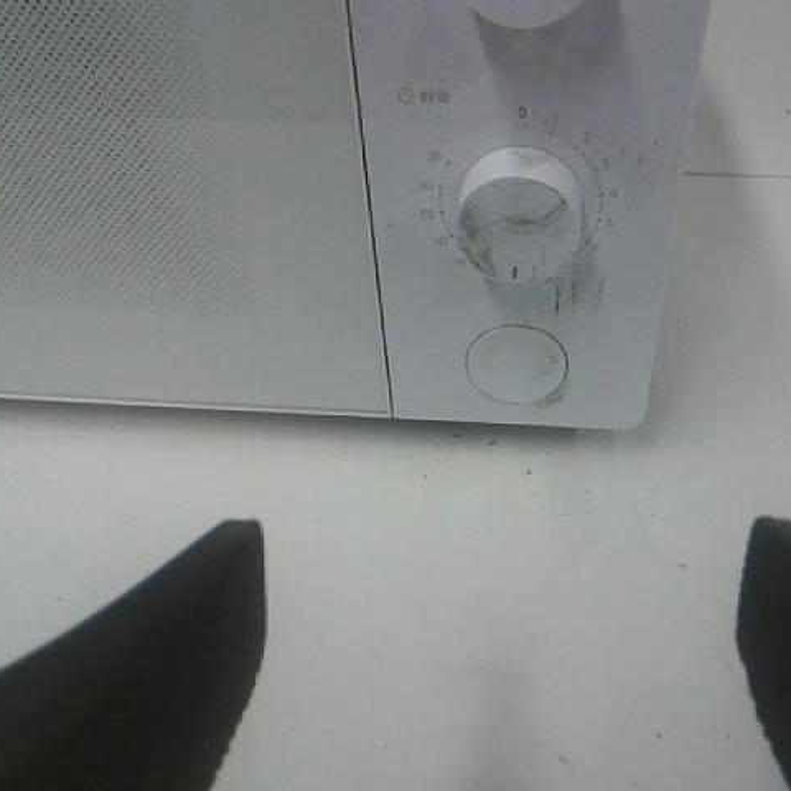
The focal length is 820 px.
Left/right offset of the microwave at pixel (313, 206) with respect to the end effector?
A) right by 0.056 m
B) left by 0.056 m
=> B
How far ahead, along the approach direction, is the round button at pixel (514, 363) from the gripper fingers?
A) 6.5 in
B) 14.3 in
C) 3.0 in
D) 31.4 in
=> A
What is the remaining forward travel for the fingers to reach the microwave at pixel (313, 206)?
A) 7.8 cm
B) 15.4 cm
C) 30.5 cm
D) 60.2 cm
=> B
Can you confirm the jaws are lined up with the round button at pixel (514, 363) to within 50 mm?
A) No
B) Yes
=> B
